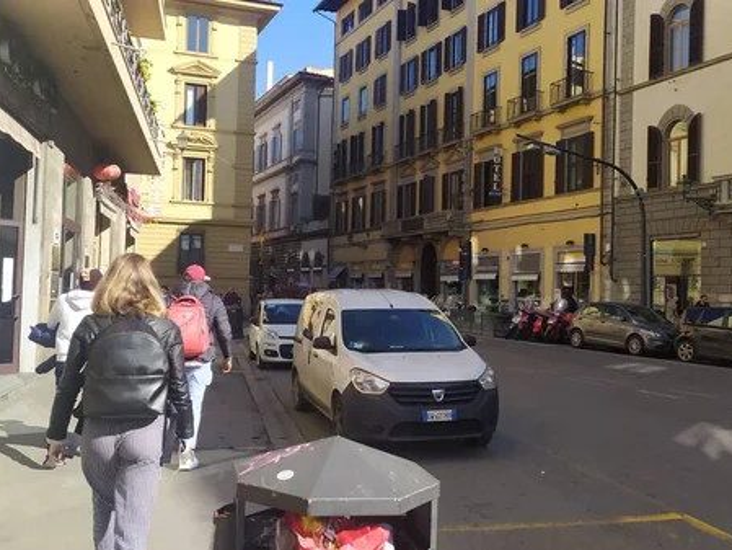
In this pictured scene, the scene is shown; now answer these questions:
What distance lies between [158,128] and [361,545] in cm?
1921

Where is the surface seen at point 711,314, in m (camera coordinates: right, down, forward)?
(8.73, 0.99, 19.30)

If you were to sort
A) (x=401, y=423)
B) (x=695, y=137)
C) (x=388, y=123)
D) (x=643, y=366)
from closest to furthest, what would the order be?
(x=401, y=423)
(x=643, y=366)
(x=695, y=137)
(x=388, y=123)

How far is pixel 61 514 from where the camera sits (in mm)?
5325

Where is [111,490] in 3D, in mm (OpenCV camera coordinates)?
(-1158, 980, 3534)

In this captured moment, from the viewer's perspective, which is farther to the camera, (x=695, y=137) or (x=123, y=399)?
(x=695, y=137)

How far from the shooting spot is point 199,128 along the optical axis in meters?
37.3

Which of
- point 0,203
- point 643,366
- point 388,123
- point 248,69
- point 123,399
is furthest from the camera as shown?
point 388,123

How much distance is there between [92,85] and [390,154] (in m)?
36.4

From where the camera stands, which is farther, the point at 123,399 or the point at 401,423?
the point at 401,423

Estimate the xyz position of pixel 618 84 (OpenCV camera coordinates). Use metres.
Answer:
(9.59, -7.24, 29.05)

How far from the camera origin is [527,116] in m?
33.6

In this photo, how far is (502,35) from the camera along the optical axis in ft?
119

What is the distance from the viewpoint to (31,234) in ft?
36.9

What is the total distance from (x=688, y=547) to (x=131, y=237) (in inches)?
1078

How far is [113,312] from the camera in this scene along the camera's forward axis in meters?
3.63

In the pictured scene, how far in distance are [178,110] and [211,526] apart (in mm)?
33946

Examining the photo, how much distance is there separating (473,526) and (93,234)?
46.8ft

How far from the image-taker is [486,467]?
7131 millimetres

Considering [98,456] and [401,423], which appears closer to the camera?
[98,456]

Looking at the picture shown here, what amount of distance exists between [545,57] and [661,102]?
7.32 meters

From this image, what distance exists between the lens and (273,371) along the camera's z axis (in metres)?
15.5

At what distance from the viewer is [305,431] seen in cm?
885
